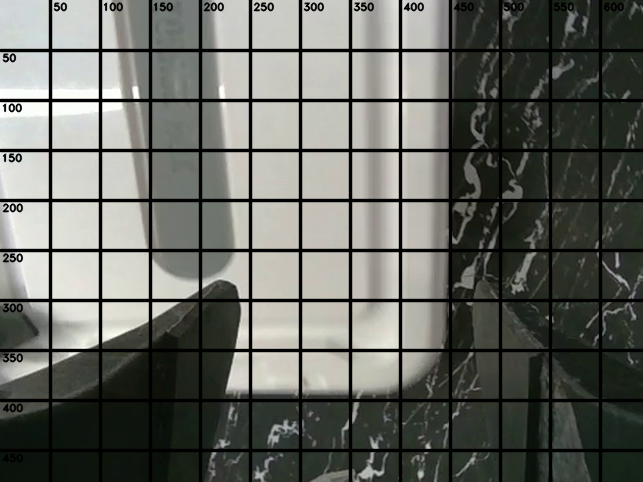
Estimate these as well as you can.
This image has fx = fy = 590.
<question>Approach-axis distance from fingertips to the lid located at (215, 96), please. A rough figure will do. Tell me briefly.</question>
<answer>98 millimetres more.</answer>
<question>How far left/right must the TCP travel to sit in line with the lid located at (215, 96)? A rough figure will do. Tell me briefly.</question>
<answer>Roughly 55 millimetres to the left.</answer>
